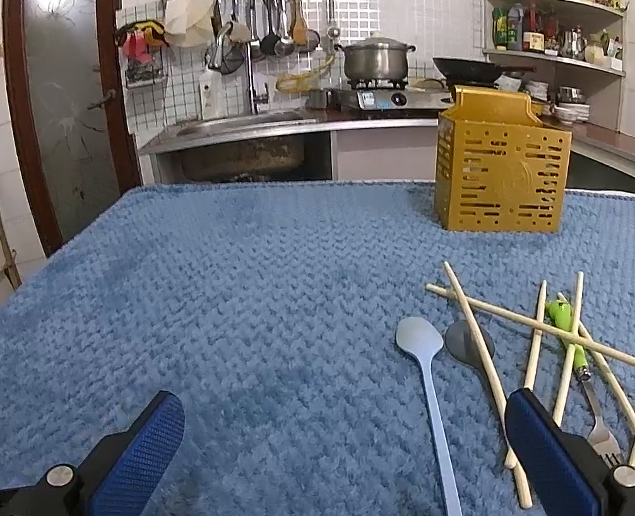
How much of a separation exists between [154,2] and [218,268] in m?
1.58

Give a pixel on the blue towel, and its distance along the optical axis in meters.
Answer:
(241, 325), 0.296 meters

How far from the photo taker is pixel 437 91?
133.8 centimetres

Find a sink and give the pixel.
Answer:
(240, 124)

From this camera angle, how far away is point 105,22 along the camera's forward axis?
130.3 cm

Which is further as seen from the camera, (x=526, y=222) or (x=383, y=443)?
(x=526, y=222)

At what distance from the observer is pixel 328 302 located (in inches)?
12.52

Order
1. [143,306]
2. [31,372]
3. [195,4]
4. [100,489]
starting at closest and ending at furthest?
1. [100,489]
2. [31,372]
3. [143,306]
4. [195,4]

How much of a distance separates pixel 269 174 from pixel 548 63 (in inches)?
65.67

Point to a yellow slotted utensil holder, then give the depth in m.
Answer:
[502,174], 0.394 m

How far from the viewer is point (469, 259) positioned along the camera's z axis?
0.37m

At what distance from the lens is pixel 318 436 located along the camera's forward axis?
0.660 ft

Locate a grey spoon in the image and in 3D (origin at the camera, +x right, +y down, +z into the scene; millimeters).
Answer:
(459,338), at (102, 57, 263)

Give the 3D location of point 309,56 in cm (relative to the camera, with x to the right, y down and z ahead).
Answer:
(-4.5, -88.3, 154.9)

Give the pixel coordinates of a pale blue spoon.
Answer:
(430, 407)

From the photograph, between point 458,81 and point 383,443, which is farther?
point 458,81

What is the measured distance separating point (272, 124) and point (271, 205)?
2.468 feet

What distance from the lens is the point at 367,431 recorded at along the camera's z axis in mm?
202

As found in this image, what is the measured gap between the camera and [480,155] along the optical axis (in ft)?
1.27

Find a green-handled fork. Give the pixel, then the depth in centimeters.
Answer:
(577, 362), 21.7 centimeters

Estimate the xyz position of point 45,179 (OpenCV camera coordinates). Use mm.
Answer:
(-1341, -411, 1556)

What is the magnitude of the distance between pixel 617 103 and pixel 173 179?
6.559ft

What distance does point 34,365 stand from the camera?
0.839ft
